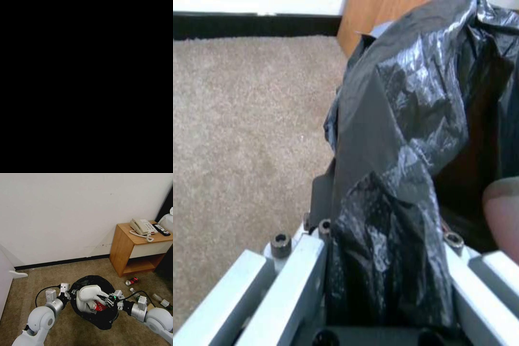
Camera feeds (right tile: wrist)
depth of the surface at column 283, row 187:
47.5 cm
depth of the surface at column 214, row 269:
35.7 cm
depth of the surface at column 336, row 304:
8.7 cm
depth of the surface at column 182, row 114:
44.8 cm
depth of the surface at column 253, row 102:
53.7 cm
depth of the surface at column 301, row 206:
47.2 cm
